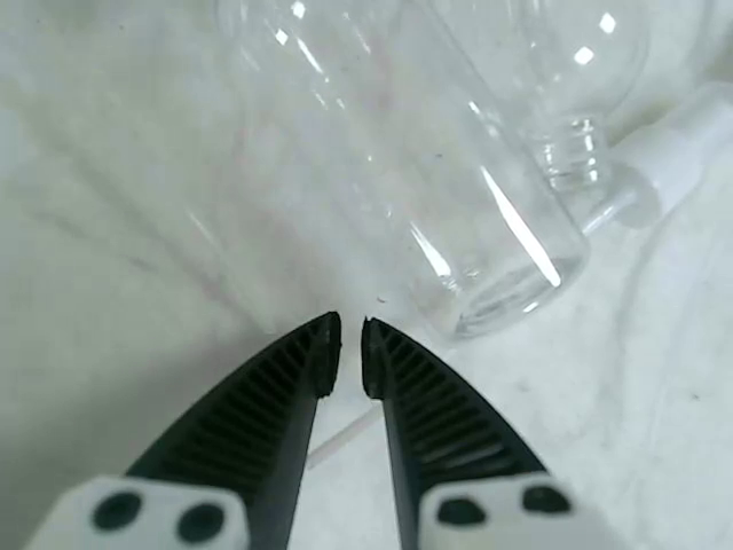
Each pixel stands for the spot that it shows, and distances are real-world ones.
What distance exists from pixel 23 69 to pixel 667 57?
221 millimetres

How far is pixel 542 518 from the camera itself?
2.83 inches

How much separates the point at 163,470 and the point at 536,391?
146mm

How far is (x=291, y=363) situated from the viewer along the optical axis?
11.8 cm

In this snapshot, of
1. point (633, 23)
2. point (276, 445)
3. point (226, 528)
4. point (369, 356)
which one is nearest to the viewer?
point (226, 528)

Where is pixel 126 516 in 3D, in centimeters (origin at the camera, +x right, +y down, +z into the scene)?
(-3.4, 3.3, 7.0)

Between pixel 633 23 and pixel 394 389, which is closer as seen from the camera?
pixel 394 389

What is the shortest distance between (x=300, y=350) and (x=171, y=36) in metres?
0.10

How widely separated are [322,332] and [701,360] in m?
0.17

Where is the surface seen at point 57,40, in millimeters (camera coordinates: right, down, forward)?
(-91, -67, 147)

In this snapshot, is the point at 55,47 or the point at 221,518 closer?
the point at 221,518

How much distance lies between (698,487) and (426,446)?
0.18m

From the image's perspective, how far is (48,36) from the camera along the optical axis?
5.78 inches

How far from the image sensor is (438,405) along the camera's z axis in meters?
0.10

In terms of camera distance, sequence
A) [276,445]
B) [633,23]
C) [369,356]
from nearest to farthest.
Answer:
[276,445] → [369,356] → [633,23]

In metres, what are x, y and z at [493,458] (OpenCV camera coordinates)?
(0.020, 0.031, 0.089)

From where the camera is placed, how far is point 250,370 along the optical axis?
11.2 cm

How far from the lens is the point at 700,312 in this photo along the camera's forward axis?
21.0cm

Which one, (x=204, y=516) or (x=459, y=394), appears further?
(x=459, y=394)

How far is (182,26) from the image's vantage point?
6.12 inches

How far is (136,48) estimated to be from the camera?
15.3 centimetres

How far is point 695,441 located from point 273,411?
0.621ft

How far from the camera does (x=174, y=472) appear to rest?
0.276 ft
